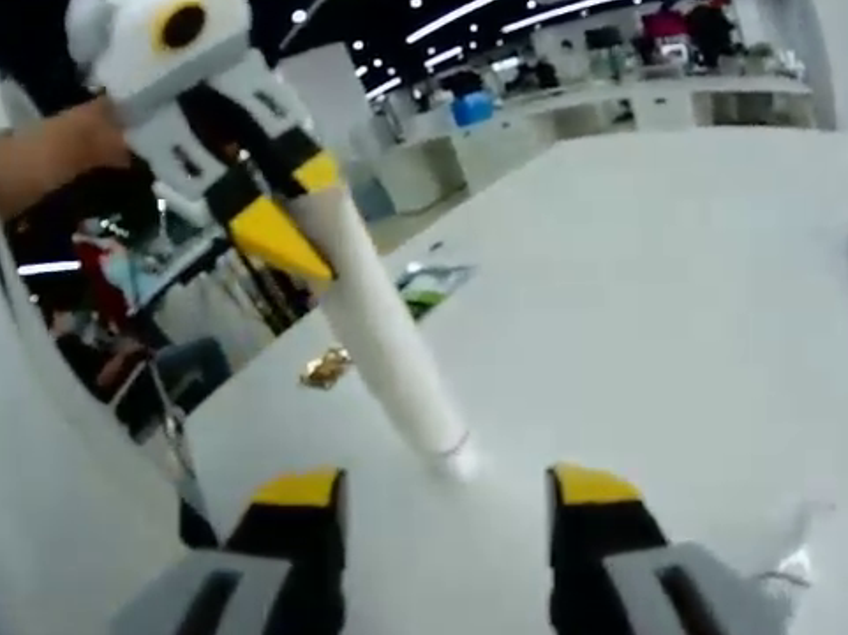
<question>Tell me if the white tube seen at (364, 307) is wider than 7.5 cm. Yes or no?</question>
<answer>no</answer>
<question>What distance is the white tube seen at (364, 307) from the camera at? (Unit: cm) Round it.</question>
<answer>about 16 cm</answer>
